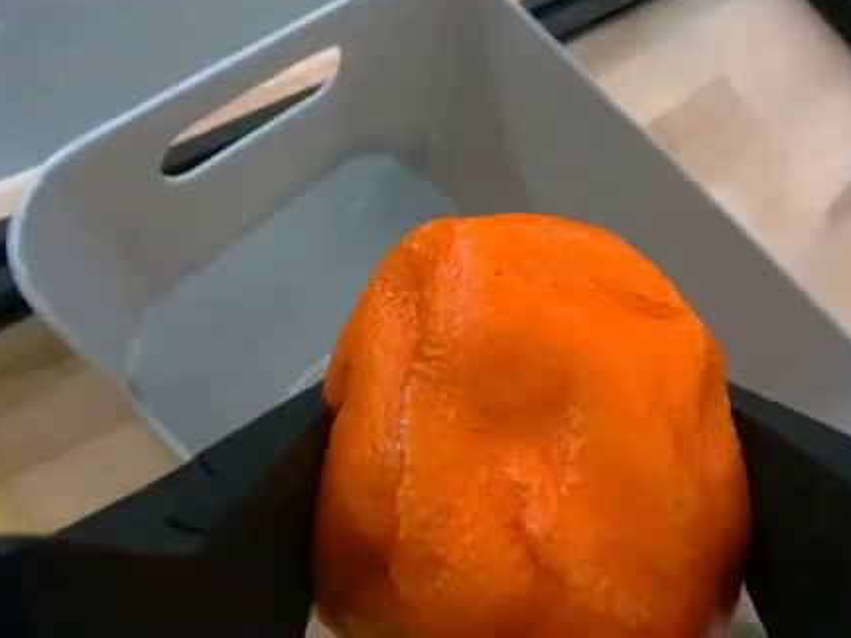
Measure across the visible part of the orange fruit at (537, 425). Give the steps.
Real size ≈ 5.3 cm
Endpoints: (331, 425), (733, 425)
Size in pixels = 733 − 331 = 402 px
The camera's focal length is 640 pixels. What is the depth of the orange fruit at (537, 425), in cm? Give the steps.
Distance from the camera = focal length × real size ÷ size in pixels = 640 × 5.3 ÷ 402 = 8.4 cm
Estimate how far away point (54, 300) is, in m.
0.124
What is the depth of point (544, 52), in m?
0.179
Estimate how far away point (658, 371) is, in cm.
8.1
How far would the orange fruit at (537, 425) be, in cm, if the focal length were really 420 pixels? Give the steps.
Distance from the camera = focal length × real size ÷ size in pixels = 420 × 5.3 ÷ 402 = 5.5 cm
